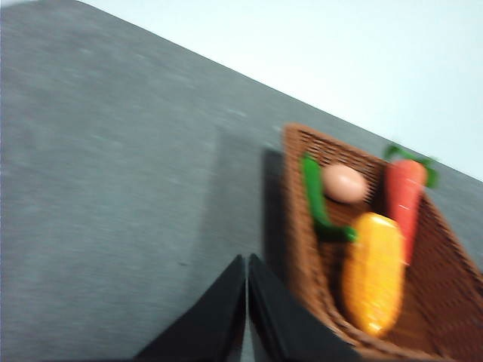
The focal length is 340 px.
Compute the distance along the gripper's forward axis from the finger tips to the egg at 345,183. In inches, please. 10.4 inches.
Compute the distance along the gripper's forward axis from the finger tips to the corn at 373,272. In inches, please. 4.6 inches.
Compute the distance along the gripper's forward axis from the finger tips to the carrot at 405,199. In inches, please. 9.9 inches.
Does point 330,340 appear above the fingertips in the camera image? No.
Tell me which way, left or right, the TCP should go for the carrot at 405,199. Right.
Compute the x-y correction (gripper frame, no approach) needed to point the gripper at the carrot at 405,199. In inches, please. Right 7.0 inches, down 3.3 inches.
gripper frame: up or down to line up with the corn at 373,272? Down.
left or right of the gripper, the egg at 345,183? Right.
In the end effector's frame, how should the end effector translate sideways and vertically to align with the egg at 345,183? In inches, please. Right 4.4 inches, down 2.7 inches.
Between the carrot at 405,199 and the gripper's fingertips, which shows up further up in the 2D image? The carrot at 405,199.
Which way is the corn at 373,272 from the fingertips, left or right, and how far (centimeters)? Right 9.6 centimeters.
